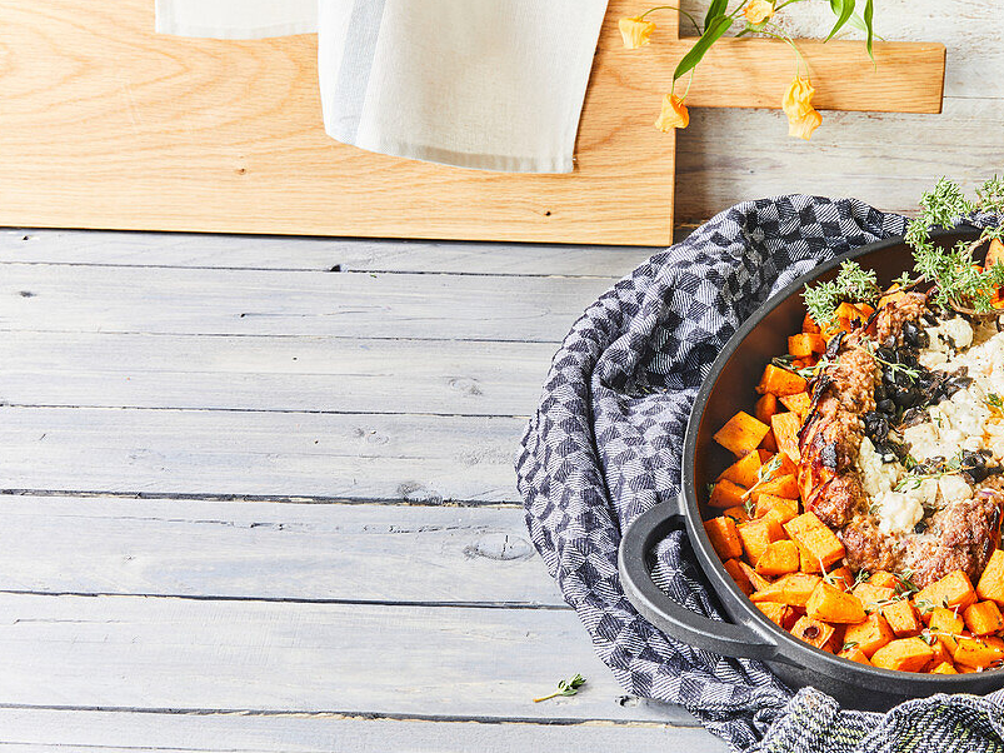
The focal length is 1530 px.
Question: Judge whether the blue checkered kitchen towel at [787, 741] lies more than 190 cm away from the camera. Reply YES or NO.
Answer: NO.

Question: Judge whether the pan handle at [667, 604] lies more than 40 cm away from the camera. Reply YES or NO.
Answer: YES.

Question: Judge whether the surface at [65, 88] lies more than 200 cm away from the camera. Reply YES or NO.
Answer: NO.

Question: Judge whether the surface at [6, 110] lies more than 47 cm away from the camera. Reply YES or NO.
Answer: YES.

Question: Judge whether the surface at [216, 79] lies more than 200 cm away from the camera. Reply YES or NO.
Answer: NO.

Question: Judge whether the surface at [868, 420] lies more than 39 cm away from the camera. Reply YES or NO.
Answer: YES.

